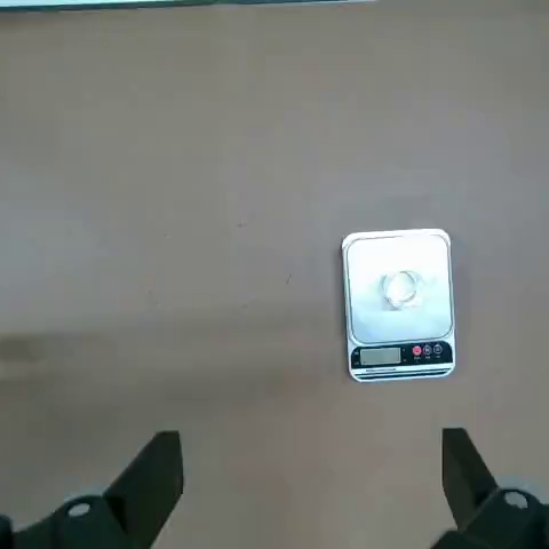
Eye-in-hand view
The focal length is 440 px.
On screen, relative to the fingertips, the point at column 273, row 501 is lower.
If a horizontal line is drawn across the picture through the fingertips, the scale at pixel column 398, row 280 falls above it.
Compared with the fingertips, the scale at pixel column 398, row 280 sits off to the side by 3.3 inches right.
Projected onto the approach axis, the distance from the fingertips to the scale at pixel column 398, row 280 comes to 17.2 inches.
